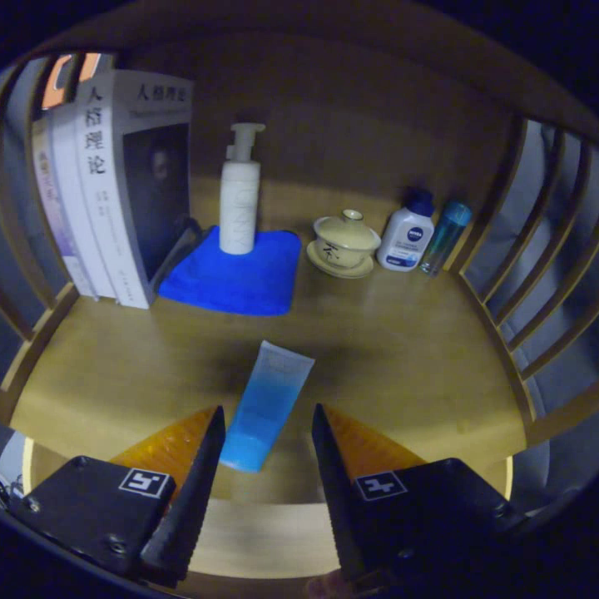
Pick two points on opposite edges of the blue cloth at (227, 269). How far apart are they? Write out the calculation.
Physical size ≈ 12.7 cm
Endpoints: (176, 266), (294, 275)
Size in pixels = √((294 - 176)² + (275 - 266)²) = 118 px
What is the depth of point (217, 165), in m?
0.28
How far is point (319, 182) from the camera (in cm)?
29.5
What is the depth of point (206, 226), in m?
0.35
